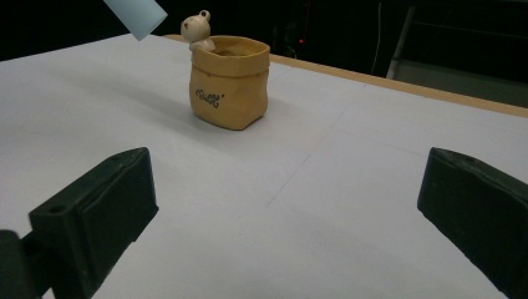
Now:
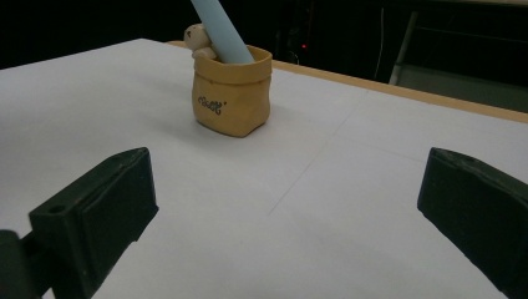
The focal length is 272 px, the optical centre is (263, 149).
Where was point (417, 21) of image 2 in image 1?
[414, 16]
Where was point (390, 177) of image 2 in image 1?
[387, 169]
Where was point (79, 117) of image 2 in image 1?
[75, 111]
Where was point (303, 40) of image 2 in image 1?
[300, 35]
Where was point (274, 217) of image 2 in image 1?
[272, 209]
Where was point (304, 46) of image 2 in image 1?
[301, 41]
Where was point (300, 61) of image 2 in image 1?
[297, 56]
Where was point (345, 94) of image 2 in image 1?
[343, 87]
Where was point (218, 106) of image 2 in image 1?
[216, 99]
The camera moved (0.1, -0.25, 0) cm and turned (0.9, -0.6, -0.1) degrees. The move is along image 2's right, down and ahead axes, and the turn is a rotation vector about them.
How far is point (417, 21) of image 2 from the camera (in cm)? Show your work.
Match in image 1: (414, 16)
Lens distortion: small
Without the rotation = (414, 16) rotated by (-0.9, 0.6, 0.1) degrees = (417, 21)
Shift in x = 417 − 417 = 0 px, too small to triangulate
Estimated depth ≈ 141.3 cm
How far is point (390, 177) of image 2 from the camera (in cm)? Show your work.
Match in image 1: (387, 169)
Lens distortion: small
Without the rotation = (387, 169) rotated by (-0.9, 0.6, 0.1) degrees = (391, 174)
Shift in y = 174 − 177 = -3 px, too small to triangulate
Estimated depth ≈ 23.5 cm
